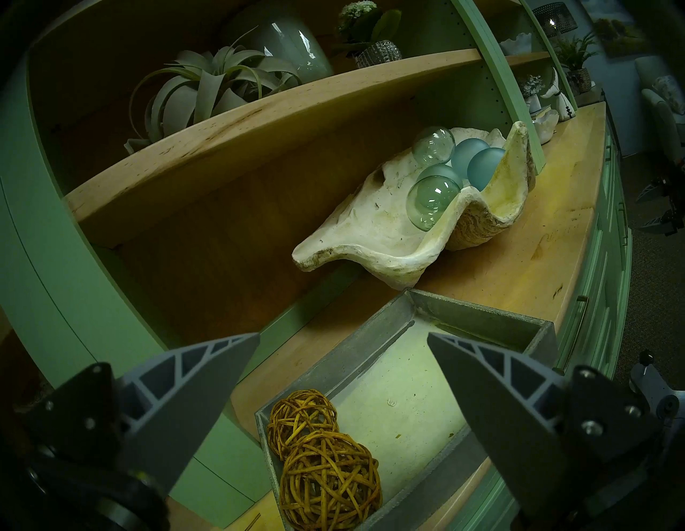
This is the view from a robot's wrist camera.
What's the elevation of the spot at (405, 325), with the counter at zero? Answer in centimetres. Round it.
0 cm
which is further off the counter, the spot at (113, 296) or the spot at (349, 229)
the spot at (113, 296)
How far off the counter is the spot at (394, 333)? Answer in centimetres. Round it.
0 cm
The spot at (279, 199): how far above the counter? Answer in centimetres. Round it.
26 cm
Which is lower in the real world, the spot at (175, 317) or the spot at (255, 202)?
the spot at (175, 317)
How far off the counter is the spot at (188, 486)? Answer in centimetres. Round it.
8 cm
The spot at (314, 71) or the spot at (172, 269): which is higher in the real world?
the spot at (314, 71)
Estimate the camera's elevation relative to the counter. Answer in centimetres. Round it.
24 cm
